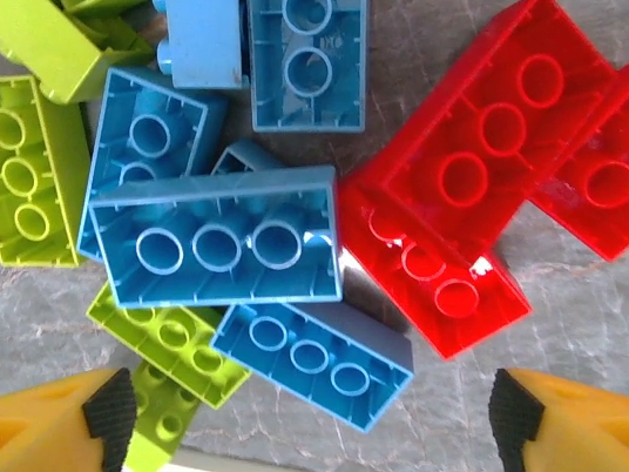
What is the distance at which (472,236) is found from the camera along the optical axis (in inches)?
4.41

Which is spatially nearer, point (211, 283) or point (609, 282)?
point (211, 283)

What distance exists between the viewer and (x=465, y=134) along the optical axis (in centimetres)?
11.1

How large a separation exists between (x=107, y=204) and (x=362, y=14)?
8.1cm

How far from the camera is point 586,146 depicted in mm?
123

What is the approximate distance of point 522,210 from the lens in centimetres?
14.9

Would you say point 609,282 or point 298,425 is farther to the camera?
point 298,425

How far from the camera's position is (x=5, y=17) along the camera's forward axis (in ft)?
0.39

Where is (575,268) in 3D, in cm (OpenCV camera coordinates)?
(8.8, 1.1, 15.4)

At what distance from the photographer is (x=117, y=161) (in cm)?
14.4

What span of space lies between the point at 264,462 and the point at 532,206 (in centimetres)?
15.9

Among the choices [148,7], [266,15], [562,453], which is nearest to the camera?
[562,453]

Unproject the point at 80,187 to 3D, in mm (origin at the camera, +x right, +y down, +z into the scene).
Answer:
(-81, -17, 156)

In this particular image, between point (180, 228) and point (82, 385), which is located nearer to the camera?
point (82, 385)

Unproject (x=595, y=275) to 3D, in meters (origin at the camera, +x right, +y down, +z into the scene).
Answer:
(0.094, 0.013, 0.154)

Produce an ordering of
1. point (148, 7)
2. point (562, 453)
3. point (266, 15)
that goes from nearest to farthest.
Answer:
point (562, 453) < point (266, 15) < point (148, 7)

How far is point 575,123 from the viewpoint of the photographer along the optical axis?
0.373 feet

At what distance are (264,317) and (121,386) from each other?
0.07 m

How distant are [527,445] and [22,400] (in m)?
0.09

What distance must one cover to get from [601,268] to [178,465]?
19.9 cm

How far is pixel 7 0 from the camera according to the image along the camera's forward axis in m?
0.12

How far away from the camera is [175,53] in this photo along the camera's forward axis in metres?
0.12

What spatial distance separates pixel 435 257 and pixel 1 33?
5.39 inches
